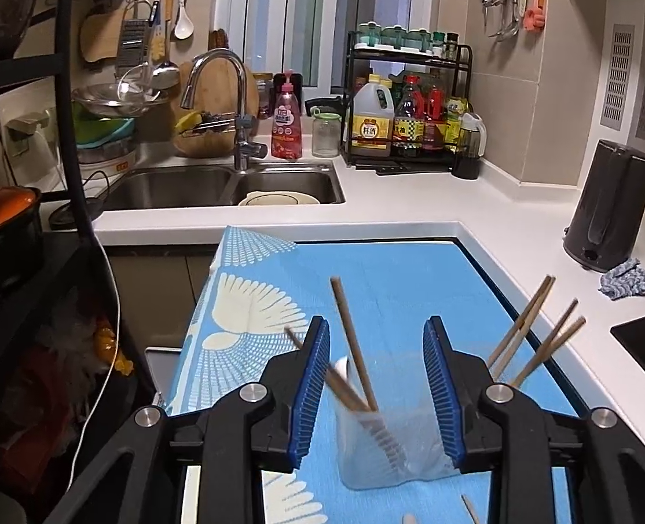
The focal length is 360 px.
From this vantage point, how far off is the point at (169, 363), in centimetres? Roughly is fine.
86 centimetres.
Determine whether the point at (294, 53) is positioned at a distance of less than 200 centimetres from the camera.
Yes.
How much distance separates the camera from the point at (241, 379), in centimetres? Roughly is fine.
43 centimetres.
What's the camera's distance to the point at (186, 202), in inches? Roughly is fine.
42 inches.
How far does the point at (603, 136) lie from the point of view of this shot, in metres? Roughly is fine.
0.69 metres.
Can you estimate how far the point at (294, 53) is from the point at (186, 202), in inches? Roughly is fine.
25 inches.
